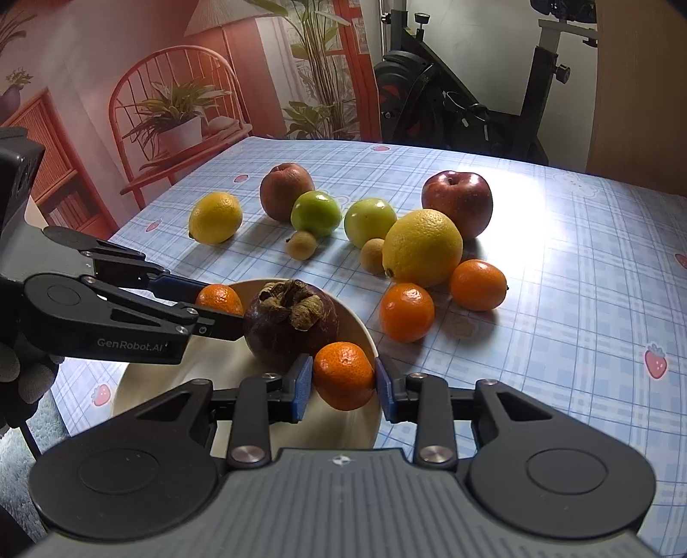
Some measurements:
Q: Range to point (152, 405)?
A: 6.8 centimeters
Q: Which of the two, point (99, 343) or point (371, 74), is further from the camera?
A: point (371, 74)
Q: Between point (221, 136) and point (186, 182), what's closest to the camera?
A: point (186, 182)
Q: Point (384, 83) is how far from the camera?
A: 113.5 centimeters
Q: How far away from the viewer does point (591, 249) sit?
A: 24.5 centimeters
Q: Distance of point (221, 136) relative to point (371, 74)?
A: 62.0 centimeters
